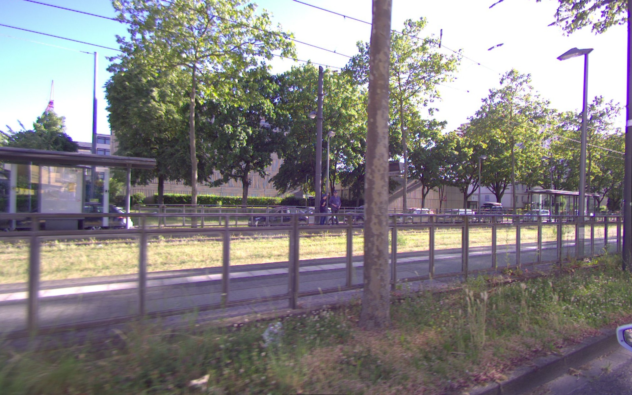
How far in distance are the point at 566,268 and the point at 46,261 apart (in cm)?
1036

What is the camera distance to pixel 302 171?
44.2 meters

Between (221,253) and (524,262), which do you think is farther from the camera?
(221,253)

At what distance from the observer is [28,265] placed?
6504mm

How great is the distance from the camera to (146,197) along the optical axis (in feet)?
143

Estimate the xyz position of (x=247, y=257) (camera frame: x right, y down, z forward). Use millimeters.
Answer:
(-1805, 1402, 8197)

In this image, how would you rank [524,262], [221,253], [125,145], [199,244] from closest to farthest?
1. [524,262]
2. [221,253]
3. [199,244]
4. [125,145]

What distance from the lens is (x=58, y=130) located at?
53.4m

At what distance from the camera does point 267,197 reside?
169 ft

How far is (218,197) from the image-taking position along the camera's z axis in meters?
47.4

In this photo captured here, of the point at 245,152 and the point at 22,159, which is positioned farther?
the point at 245,152

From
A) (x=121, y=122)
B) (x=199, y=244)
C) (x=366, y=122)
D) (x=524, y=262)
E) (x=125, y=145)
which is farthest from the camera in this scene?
(x=121, y=122)

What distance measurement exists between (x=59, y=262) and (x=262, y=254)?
4.29 metres

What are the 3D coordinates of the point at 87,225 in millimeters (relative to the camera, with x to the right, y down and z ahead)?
(-8506, 902, 11922)

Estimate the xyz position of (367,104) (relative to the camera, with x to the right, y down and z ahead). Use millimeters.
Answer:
(475, -890, 3136)

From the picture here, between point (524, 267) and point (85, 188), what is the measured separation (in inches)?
543

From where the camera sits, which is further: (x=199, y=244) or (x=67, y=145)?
(x=67, y=145)

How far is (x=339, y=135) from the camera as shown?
116 feet

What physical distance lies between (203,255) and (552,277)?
24.2 feet

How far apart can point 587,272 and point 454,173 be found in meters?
42.1

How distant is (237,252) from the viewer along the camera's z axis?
341 inches

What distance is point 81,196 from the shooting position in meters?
11.8

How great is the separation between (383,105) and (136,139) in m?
35.3
